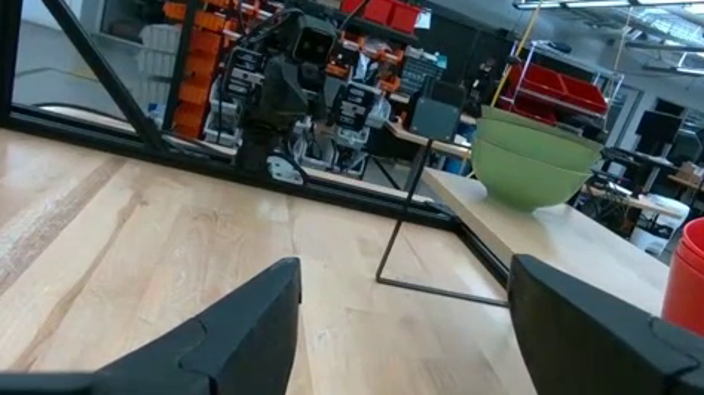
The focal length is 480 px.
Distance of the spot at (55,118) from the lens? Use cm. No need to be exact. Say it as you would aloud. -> Seventy-one centimetres.
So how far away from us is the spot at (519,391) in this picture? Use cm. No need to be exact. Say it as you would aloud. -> Forty-four centimetres.
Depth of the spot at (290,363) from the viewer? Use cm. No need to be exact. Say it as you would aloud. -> Nine centimetres.
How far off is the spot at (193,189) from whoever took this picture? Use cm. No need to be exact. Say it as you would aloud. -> Sixty-six centimetres.
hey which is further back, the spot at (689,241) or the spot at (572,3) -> The spot at (572,3).
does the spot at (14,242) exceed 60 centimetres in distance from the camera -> No.
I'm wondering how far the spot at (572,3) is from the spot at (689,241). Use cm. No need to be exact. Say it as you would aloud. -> Five hundred thirty-four centimetres.
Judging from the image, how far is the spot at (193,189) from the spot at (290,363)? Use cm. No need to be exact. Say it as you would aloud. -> Sixty centimetres.
